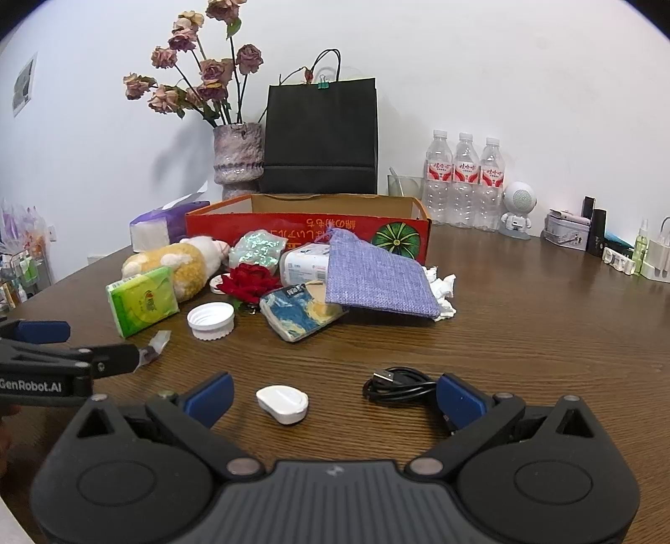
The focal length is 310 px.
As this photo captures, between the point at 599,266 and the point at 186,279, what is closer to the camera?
the point at 186,279

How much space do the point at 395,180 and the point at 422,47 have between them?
36.4 centimetres

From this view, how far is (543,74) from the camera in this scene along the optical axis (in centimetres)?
48.4

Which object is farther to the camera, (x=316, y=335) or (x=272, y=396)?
(x=316, y=335)

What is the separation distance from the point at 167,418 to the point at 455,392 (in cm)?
10.3

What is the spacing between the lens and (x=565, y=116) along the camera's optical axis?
0.515 m

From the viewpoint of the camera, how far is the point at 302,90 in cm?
57.4

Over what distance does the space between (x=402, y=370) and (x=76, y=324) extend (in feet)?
1.107

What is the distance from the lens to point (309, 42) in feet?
1.932

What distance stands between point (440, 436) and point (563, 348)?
0.167 meters

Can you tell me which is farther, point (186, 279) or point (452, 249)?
point (452, 249)

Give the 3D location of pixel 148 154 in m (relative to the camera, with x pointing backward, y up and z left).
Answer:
(-0.816, 0.491, 0.627)

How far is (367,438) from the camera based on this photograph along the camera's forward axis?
158mm

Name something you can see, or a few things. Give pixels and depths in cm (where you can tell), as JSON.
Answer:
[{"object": "blue wrapped packet", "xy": [300, 312], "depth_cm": 25.3}, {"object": "open red cardboard box", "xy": [293, 220], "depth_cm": 36.6}, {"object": "purple pouch", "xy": [377, 274], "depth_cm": 26.9}, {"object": "small white case", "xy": [283, 402], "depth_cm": 16.7}, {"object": "black USB cable", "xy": [396, 385]}]

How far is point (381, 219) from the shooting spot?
351mm

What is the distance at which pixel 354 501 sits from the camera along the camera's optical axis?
4.6cm

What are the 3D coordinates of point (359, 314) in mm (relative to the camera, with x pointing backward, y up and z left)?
(-285, -11, -20)

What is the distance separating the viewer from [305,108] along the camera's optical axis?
0.586 metres
